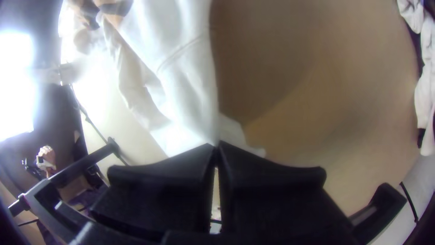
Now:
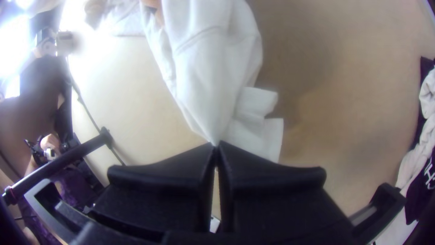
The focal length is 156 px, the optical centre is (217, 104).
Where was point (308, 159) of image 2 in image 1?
[291, 114]
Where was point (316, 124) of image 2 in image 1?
[282, 70]
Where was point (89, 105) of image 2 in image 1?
[96, 123]
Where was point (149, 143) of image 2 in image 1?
[145, 139]
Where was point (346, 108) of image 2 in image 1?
[310, 44]
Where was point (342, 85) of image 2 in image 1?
[294, 22]
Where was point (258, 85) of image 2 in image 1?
[212, 51]
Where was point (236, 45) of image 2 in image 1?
[172, 20]
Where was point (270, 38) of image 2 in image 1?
[210, 10]
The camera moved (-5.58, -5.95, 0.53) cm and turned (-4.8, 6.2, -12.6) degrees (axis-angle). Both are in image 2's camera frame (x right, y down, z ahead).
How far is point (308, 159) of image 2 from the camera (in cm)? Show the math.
Match in image 1: (291, 114)
Lens distortion: too large to triangulate
Estimated depth: about 17.1 cm
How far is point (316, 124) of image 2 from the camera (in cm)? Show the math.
Match in image 1: (282, 70)
Lens distortion: too large to triangulate
Estimated depth: about 15.7 cm
